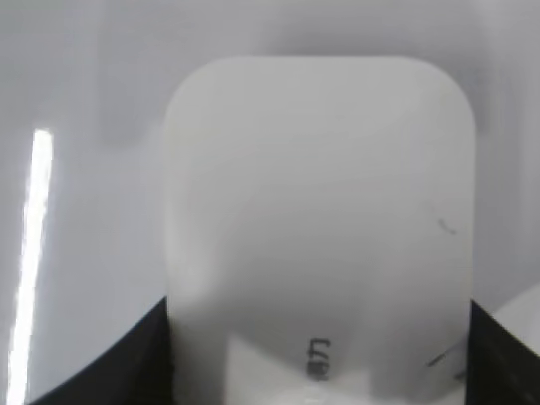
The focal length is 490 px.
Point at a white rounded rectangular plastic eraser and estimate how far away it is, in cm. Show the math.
Position in the image: (320, 174)
Edge pixels: (168, 267), (471, 267)
Size in the image = 471 - 168 = 303 px
Real size ~ 6.0 cm
Depth = focal length * real size / size in the image = 490 * 6.0 / 303 = 9.7 cm
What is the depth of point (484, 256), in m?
0.135
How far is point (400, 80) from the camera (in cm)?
9.4
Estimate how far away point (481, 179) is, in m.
0.131
